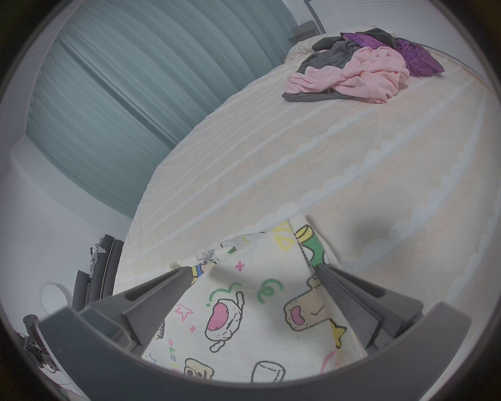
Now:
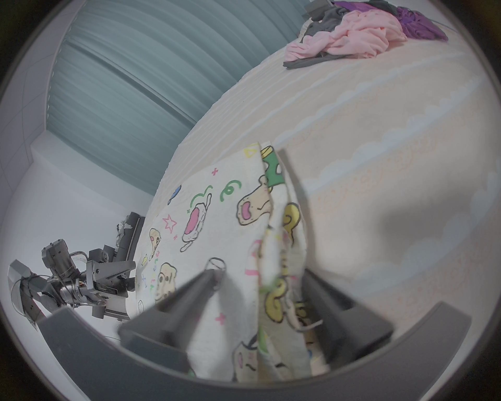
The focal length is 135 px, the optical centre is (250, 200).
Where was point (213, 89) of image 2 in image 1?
[197, 109]
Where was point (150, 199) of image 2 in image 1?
[126, 222]
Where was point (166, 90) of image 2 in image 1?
[149, 106]
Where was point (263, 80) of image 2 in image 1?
[258, 109]
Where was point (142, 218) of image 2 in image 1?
[118, 242]
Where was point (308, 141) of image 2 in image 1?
[343, 211]
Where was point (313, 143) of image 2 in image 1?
[349, 215]
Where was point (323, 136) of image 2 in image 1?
[359, 208]
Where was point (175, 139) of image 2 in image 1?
[154, 158]
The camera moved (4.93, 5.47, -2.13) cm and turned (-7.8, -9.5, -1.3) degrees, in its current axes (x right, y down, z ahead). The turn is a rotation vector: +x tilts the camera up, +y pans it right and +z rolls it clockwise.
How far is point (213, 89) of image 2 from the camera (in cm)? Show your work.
Match in image 1: (197, 109)
Lens distortion: too large to triangulate
Depth ≈ 105.1 cm
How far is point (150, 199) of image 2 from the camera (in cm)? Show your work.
Match in image 1: (126, 222)
Lens distortion: too large to triangulate
Depth ≈ 204.1 cm
